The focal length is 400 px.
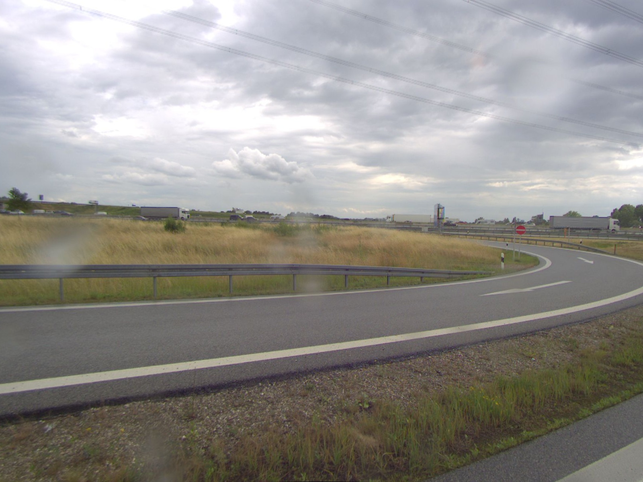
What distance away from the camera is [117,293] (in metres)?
9.92

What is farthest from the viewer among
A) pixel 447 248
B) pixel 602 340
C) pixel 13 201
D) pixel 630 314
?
pixel 13 201

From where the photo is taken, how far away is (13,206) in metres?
75.8

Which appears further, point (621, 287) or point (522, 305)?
point (621, 287)

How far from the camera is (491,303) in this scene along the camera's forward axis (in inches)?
356

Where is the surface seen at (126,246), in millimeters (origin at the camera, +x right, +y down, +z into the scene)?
(-9844, 281, 20000)

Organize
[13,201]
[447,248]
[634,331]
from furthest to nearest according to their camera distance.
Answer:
[13,201] > [447,248] > [634,331]

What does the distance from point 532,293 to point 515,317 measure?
4202 millimetres

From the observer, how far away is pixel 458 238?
117 feet

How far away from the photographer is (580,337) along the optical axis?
620cm

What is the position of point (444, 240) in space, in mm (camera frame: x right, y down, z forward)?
(11117, -21, 35637)

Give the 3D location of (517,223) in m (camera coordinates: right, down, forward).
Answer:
(16.23, -1.43, 32.80)

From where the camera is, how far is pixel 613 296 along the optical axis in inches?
403

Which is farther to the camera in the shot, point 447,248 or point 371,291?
point 447,248

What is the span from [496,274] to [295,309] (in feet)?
40.6

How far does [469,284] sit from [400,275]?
178 inches

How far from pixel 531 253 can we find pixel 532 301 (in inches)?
1030

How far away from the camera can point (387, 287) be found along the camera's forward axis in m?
12.3

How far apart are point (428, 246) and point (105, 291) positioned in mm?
23924

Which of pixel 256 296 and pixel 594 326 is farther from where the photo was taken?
pixel 256 296

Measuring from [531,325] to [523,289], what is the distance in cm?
561

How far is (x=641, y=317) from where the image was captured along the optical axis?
7.86 metres

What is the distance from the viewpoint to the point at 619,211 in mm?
30290
